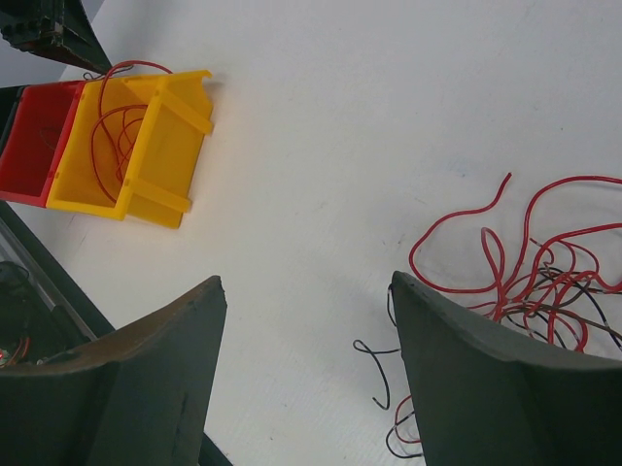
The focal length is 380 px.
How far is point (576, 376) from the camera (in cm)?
4.6
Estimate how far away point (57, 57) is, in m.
0.412
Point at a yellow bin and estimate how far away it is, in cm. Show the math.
Location: (152, 193)
Edges: (74, 124), (197, 159)
Size in the image = √((197 − 74)² + (159 − 124)²) = 128 px
Physical size ≈ 12.8 cm
Distance from the camera = focal length × physical size ÷ size in the image = 380 × 12.8 ÷ 128 = 38.0 cm
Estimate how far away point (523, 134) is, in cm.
28.9
